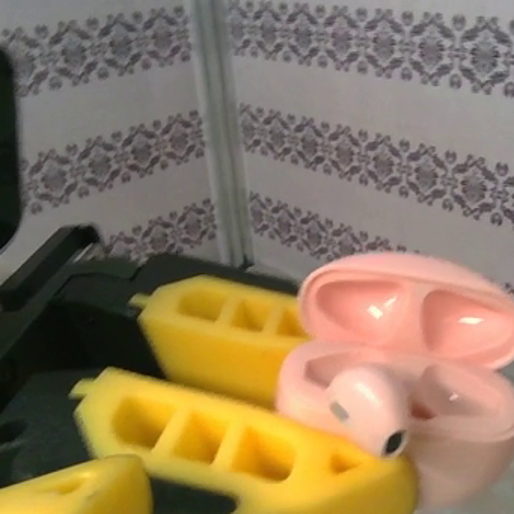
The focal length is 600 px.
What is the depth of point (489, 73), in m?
0.565
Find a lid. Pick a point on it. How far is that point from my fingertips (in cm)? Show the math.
Where the fingertips would meet: pixel (339, 485), depth ~ 9.3 cm
Lid: pixel (392, 300), depth ~ 12.5 cm
Forward = object depth - fingertip depth = 12.5 - 9.3 = 3.2 cm
Right of the fingertips ~ 1.1 cm
Down from the fingertips ~ -2.7 cm
Distance = sqrt(forward**2 + right**2 + down**2) = sqrt(3.2**2 + 1.1**2 + (-2.7)**2) = 4.3 cm
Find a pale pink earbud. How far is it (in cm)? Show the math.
Position in the image: (367, 397)
Opposite edges: (348, 368), (401, 451)
Size in the image = sqrt((401 - 348)**2 + (451 - 368)**2) = 98 px
Actual size ~ 1.7 cm
Distance from the camera = focal length * actual size / size in the image = 600 * 1.7 / 98 = 10.4 cm
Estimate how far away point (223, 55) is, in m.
0.801
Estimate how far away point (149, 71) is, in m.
0.754
